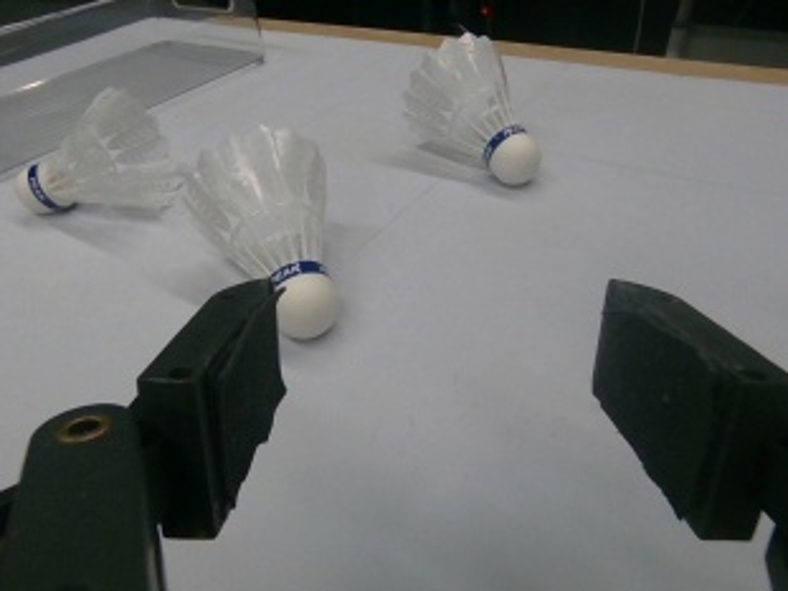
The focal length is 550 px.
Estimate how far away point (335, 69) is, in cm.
44.6
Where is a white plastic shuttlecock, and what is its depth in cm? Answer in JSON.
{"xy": [457, 97], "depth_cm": 28.2}
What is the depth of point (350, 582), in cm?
13.8
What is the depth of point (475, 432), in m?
0.170
